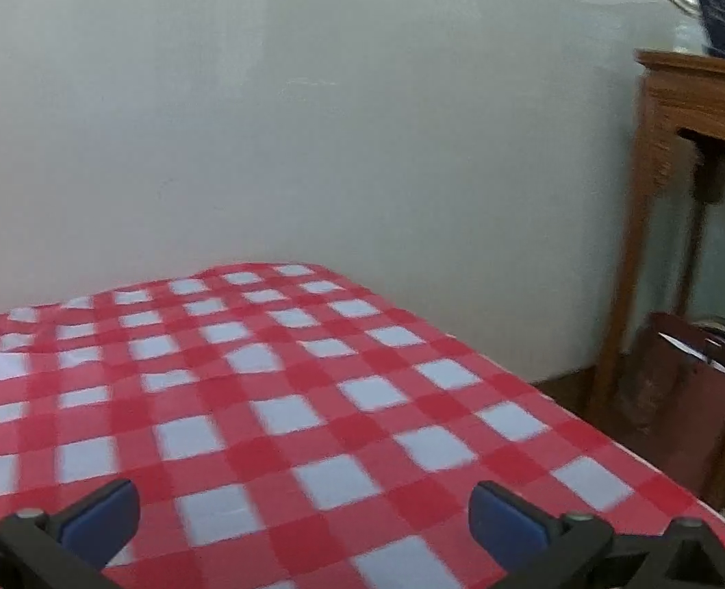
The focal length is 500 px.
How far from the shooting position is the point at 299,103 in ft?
1.688

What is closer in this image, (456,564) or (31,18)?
(456,564)

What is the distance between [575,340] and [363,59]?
615 mm

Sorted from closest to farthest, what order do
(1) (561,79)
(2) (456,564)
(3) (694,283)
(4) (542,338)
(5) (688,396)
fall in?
(2) (456,564)
(5) (688,396)
(1) (561,79)
(4) (542,338)
(3) (694,283)

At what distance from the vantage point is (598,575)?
7.4 centimetres

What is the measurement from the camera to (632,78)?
2.534ft

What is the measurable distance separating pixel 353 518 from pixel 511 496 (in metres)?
0.100

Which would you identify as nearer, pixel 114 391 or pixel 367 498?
pixel 367 498

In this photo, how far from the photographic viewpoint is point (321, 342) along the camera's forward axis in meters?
0.353

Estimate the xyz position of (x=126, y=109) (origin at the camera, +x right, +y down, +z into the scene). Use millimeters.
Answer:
(-218, -185, 430)

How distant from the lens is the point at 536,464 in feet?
0.755

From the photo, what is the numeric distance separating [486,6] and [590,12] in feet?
0.793

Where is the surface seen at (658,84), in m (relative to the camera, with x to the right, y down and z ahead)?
(0.435, -0.317, 0.607)

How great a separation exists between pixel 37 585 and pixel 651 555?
10.0 centimetres

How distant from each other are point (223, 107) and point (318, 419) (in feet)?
1.154

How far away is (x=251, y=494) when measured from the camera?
206 mm

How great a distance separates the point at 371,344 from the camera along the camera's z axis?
358 mm

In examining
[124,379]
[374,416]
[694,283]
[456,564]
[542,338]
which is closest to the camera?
[456,564]

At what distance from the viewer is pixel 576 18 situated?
26.39 inches

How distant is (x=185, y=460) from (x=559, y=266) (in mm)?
711

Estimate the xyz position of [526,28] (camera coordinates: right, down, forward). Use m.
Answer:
(0.238, -0.382, 0.630)

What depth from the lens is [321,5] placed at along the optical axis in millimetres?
492

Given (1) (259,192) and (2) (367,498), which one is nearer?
(2) (367,498)
